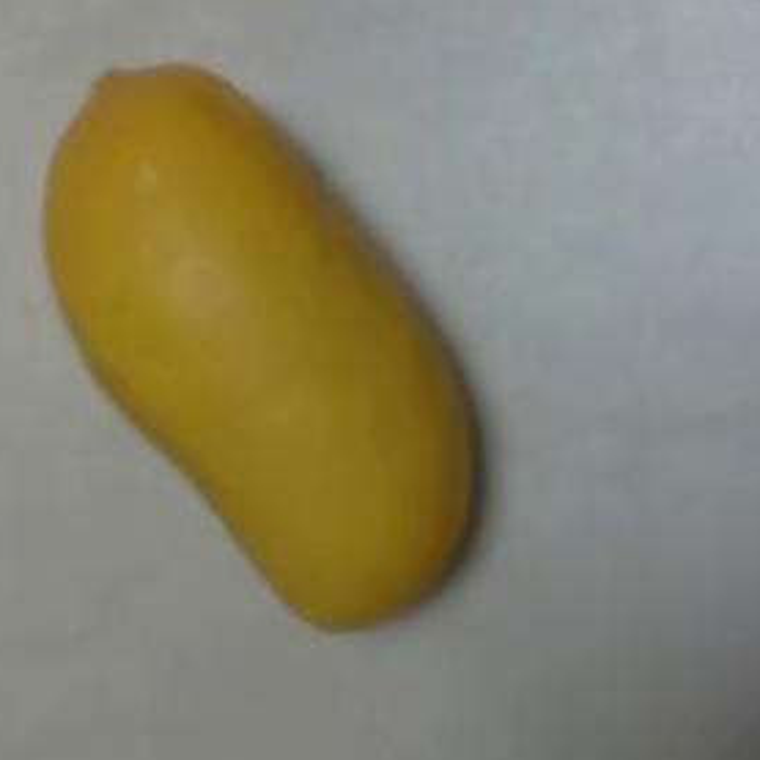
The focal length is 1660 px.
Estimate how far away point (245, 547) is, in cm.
34.4
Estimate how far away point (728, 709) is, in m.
0.389
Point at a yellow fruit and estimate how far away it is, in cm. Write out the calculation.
Position in the image: (237, 314)
Edge pixels: (80, 115), (444, 575)
Apparent size = sqrt((444 - 80)^2 + (575 - 115)^2) = 587 px
Actual size ≈ 11.8 cm
Distance = focal length * actual size / apparent size = 1660 * 11.8 / 587 = 33.4 cm
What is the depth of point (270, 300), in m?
0.319
